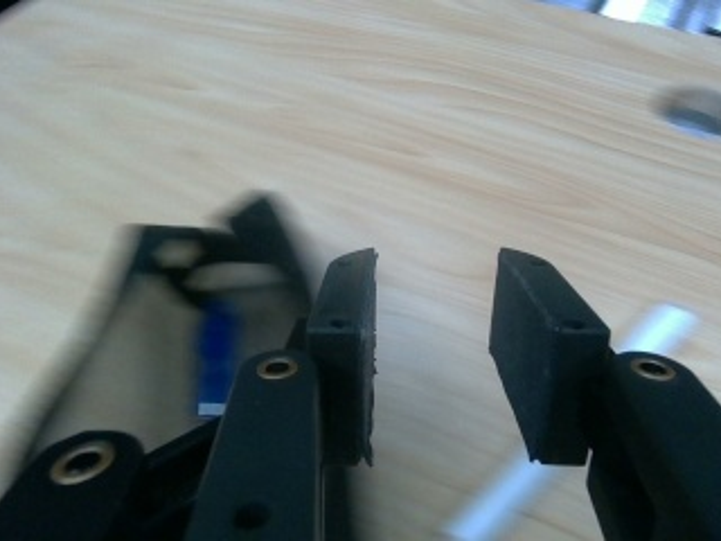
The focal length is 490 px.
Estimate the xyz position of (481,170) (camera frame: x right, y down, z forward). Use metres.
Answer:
(0.070, -0.058, 0.280)

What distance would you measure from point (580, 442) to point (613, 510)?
0.01 metres

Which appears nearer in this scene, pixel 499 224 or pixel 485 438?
pixel 485 438

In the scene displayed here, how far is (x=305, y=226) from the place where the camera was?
0.27 meters

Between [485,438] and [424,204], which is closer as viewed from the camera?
[485,438]

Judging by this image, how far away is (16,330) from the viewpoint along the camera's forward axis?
25.7cm

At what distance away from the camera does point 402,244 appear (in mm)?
258

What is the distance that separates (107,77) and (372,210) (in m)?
0.24

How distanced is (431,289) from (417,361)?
0.126ft

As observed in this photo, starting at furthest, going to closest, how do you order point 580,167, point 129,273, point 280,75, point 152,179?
1. point 280,75
2. point 152,179
3. point 580,167
4. point 129,273

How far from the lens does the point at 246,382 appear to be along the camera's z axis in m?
0.07

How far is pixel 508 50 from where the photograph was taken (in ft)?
1.11

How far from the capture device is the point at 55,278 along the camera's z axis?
0.897 feet

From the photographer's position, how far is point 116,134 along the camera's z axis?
1.097 feet

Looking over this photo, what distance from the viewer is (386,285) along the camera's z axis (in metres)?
0.24

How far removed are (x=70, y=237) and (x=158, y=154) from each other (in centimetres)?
7.3

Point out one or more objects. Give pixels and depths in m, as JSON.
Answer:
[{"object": "thin white pen-like stick", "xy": [650, 332], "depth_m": 0.215}]

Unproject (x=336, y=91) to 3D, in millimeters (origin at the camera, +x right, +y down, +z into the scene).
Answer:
(-16, -122, 334)
